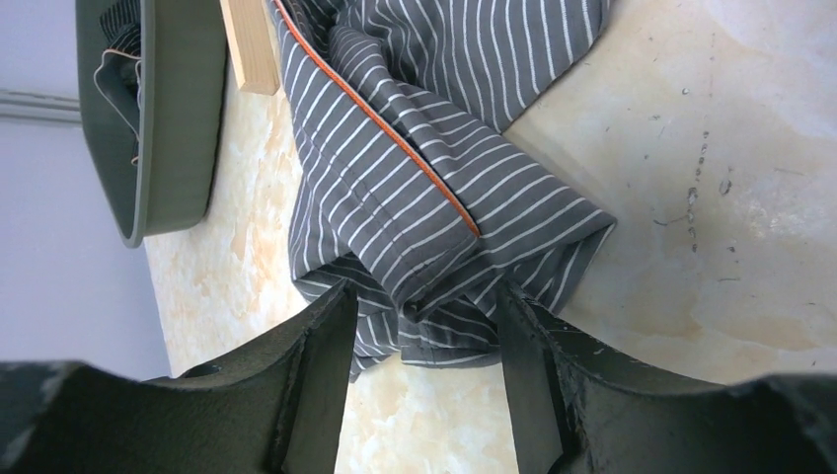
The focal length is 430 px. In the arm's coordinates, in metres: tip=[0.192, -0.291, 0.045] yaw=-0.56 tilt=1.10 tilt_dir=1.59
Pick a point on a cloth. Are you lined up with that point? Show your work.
Cloth: at (434, 216)
Where the gripper would land, going straight down: (425, 292)
Gap right in the image: about 0.010 m
Gap up in the image: about 0.026 m
Image right, in the arm's axes = (cos(yaw), sin(yaw)) = (cos(-0.56), sin(-0.56)) = (0.847, -0.531)
Image up, in the arm's axes = (-sin(yaw), cos(yaw)) = (0.531, 0.847)
Move = gap right * image right + gap up * image up = 0.010 * (0.847, -0.531) + 0.026 * (0.531, 0.847) = (0.022, 0.017) m
Target = tip + move = (0.192, -0.291) + (0.022, 0.017) = (0.214, -0.274) m
Length of the move = sqrt(0.022^2 + 0.017^2) = 0.028 m
Lined up (within 0.02 m)? 0.028 >= 0.02, so no
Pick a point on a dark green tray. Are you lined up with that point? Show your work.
Dark green tray: at (155, 190)
Where the gripper would land, going straight down: (425, 292)
Gap right in the image: about -0.286 m
Gap up in the image: about 0.052 m
Image right, in the arm's axes = (cos(yaw), sin(yaw)) = (cos(-0.56), sin(-0.56)) = (0.847, -0.531)
Image up, in the arm's axes = (-sin(yaw), cos(yaw)) = (0.531, 0.847)
Move = gap right * image right + gap up * image up = -0.286 * (0.847, -0.531) + 0.052 * (0.531, 0.847) = (-0.215, 0.196) m
Target = tip + move = (0.192, -0.291) + (-0.215, 0.196) = (-0.023, -0.095) m
Length of the move = sqrt((-0.215)^2 + 0.196^2) = 0.291 m
Lined up (within 0.02 m)? 0.291 >= 0.02, so no
